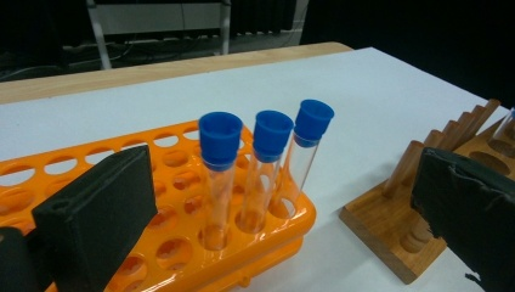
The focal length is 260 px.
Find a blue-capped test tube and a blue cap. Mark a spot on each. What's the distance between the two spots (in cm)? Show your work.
Blue-capped test tube: at (273, 124), depth ≈ 11.2 cm
Blue cap: at (220, 124), depth ≈ 10.0 cm
Gap in the image plane ≈ 2.1 cm
Depth gap = 11.2 − 10.0 = 1.2 cm
Total distance = √(gap in the image plane² + depth gap²) = √(2.1² + 1.2²) = 2.4 cm
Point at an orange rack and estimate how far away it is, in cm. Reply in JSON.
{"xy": [169, 264], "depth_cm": 13.2}
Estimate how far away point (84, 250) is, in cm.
5.6
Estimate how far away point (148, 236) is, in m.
0.140
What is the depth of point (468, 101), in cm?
43.7
